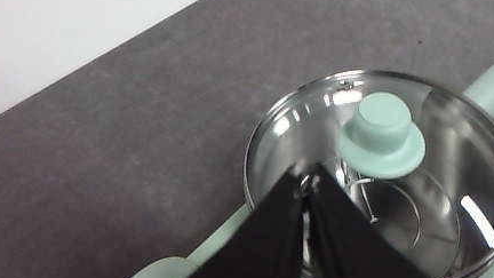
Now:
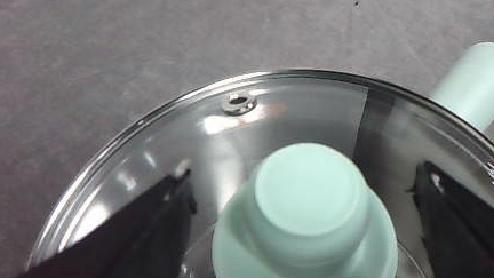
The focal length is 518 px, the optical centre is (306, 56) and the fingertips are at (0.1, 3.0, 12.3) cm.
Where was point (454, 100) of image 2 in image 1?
[474, 97]
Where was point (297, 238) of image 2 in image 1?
[377, 126]
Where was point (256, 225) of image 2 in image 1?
[359, 124]
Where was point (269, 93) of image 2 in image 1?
[361, 86]
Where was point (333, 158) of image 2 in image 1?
[395, 99]
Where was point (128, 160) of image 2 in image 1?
[296, 105]
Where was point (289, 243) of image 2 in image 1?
[374, 128]
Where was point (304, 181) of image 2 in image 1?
[382, 106]
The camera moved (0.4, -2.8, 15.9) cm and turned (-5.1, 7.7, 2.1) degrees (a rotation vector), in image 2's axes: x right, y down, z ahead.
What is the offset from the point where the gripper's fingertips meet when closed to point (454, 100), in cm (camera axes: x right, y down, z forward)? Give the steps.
Same point in image 1: (474, 97)
Lens distortion: small
Without the rotation = (474, 97) rotated by (5.1, -7.7, -2.1) degrees = (400, 45)
Disparity in y = 45 - 100 = -55 px
Pixels from centre = 45 - 56 = -11 px
Depth = (focal length * move down - pixels from centre * move ahead) / disparity = (518 * (-2.8) - (-11) * 15.9) / (-55) = (-1450.4 - (-174.9)) / (-55) = -1275.5 / (-55) = 23.2 cm
Right of the camera = (x - centre x) * depth / focal length = (454 - 306) * 23.2 / 518 = 6.6 cm
Down from the camera = (y - centre y) * depth / focal length = (100 - 56) * 23.2 / 518 = 2.0 cm
Offset = (right, down, depth) - fingertips = (6.6, 2.0, 23.2) - (0.1, 3.0, 12.3) = (6.5, -1.0, 10.9) cm
Is that point where the fingertips would close? no
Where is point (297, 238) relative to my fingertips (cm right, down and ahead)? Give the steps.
Same point in image 1: (377, 126)
Lens distortion: small
Without the rotation = (377, 126) rotated by (5.1, -7.7, -2.1) degrees = (308, 78)
Disparity in y = 78 - 238 = -160 px
Pixels from centre = 78 - 56 = 22 px
Depth = (focal length * move down - pixels from centre * move ahead) / disparity = (518 * (-2.8) - 22 * 15.9) / (-160) = (-1450.4 - 349.8) / (-160) = -1800.2 / (-160) = 11.3 cm
Right of the camera = (x - centre x) * depth / focal length = (297 - 306) * 11.3 / 518 = -0.2 cm
Down from the camera = (y - centre y) * depth / focal length = (238 - 56) * 11.3 / 518 = 4.0 cm
Offset = (right, down, depth) - fingertips = (-0.2, 4.0, 11.3) - (0.1, 3.0, 12.3) = (-0.3, 1.0, -1.0) cm
Is that point where the fingertips would close? yes
